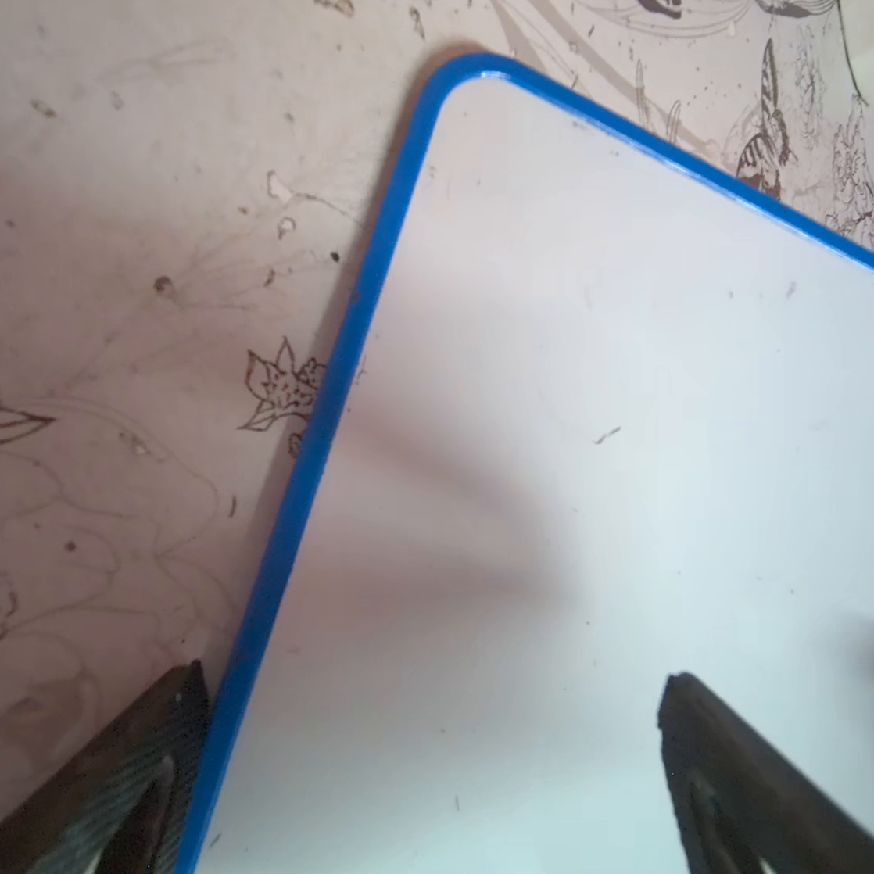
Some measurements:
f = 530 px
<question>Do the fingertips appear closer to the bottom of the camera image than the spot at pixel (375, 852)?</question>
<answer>No.</answer>
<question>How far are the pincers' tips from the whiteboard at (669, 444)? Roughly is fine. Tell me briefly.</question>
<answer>The whiteboard at (669, 444) lies roughly 0.08 metres from the fingertips.</answer>
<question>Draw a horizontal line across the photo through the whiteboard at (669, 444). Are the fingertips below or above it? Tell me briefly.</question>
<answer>In the photo, the fingertips are below the whiteboard at (669, 444).</answer>
